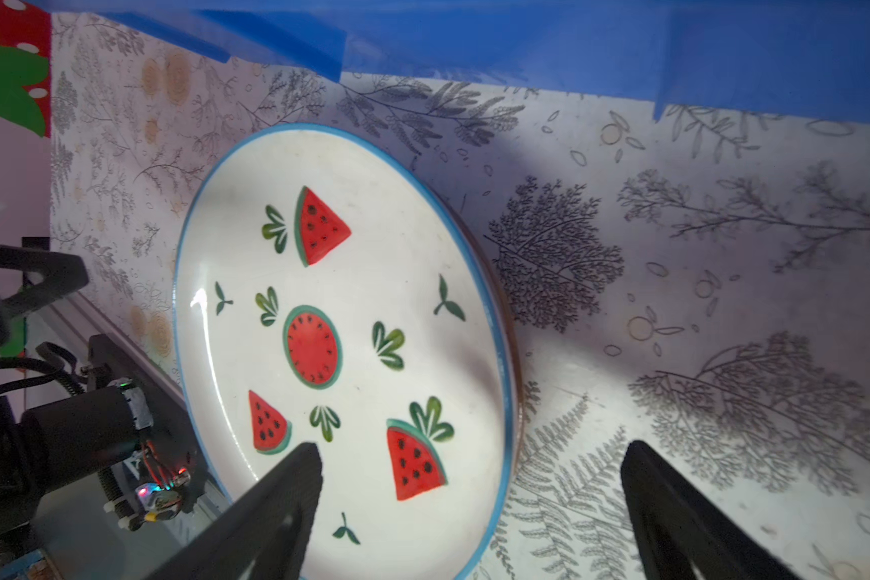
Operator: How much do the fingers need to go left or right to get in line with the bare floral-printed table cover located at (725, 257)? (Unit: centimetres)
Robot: 9.2 centimetres right
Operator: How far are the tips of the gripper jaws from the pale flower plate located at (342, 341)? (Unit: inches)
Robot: ~3.6 inches
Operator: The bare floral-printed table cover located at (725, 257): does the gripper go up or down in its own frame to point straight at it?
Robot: up
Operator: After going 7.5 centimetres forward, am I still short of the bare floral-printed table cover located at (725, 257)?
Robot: no
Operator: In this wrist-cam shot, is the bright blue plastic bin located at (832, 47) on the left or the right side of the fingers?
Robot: right
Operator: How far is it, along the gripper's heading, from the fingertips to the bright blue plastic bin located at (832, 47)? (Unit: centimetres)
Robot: ~1.6 centimetres
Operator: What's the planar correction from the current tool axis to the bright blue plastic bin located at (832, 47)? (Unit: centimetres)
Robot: 7.2 centimetres right and 9.4 centimetres up
